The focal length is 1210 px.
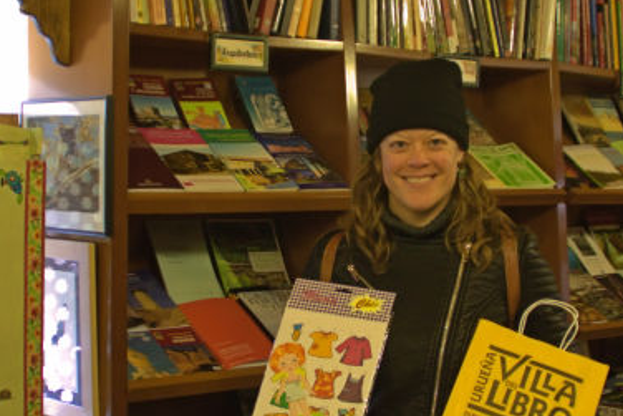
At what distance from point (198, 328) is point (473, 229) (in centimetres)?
90

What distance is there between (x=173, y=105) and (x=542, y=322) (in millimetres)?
1184

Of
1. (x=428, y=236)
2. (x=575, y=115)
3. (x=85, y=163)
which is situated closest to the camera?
(x=428, y=236)

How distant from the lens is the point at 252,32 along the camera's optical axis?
286cm

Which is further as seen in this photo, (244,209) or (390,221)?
(244,209)

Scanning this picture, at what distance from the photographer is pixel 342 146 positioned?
9.81ft

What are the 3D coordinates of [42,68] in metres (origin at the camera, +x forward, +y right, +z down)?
(2.81, -0.61, -0.32)

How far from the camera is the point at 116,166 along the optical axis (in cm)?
256

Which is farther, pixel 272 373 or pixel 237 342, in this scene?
pixel 237 342

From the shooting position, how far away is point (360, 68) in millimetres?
3347

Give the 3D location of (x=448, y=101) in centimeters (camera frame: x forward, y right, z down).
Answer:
(213, 24, -19)

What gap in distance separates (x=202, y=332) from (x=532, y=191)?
3.60 ft

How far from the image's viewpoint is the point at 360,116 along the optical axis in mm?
3264

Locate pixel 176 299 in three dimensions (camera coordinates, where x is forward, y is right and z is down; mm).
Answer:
(2865, -314, 212)

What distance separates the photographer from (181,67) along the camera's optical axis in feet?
9.88

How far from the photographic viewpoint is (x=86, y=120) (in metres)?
2.61

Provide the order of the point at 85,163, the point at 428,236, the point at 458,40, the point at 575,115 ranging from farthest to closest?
1. the point at 575,115
2. the point at 458,40
3. the point at 85,163
4. the point at 428,236

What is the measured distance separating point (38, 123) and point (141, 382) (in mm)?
639

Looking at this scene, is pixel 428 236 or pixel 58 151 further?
pixel 58 151

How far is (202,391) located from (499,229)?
84 cm

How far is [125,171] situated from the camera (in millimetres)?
2569

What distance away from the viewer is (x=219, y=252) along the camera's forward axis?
9.86 ft

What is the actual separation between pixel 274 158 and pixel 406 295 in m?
0.93
